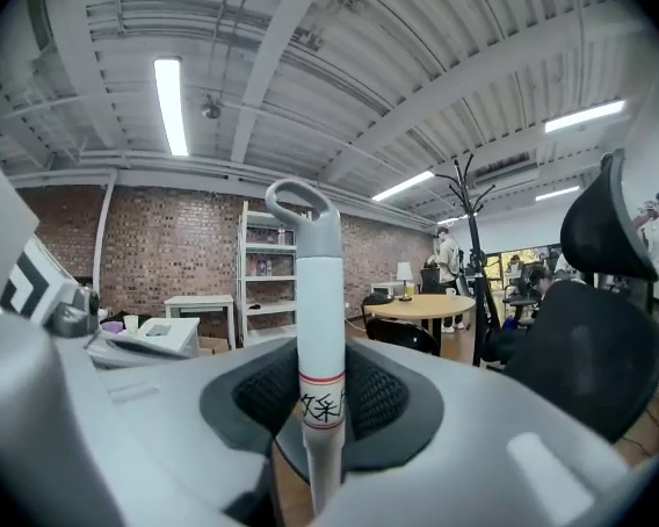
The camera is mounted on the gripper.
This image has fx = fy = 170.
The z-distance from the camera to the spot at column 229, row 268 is 240 cm.
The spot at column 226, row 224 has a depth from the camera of 241 cm.
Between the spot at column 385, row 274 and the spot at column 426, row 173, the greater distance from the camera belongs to the spot at column 385, row 274.
